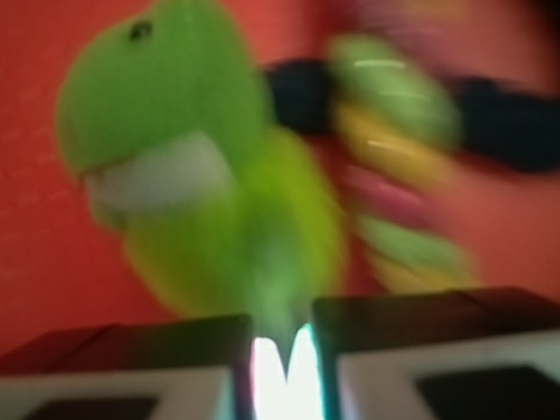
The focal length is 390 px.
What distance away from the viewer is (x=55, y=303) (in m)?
0.097

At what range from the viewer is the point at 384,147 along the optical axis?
0.090 metres

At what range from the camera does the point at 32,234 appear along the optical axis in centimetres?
9.7

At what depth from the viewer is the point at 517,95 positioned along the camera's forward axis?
0.091 meters

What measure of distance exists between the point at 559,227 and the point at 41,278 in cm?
13.5

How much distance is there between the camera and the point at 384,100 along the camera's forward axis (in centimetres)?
8.9

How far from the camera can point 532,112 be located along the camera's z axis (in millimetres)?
91

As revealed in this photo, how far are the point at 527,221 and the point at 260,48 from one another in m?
0.081

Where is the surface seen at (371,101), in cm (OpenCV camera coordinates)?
(2.1, -2.5, 8.9)

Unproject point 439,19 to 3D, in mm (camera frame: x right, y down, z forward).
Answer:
(39, -47, 92)

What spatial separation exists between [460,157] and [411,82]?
22 mm

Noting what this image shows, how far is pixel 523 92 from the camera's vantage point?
92 mm

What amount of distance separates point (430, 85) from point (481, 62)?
0.052 feet

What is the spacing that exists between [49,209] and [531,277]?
4.91 inches

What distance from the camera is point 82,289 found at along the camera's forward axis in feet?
0.318

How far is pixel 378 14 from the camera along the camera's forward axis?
0.296 feet

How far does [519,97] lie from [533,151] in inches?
0.54

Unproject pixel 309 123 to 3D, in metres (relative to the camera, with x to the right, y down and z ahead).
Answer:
(0.007, -0.021, 0.095)
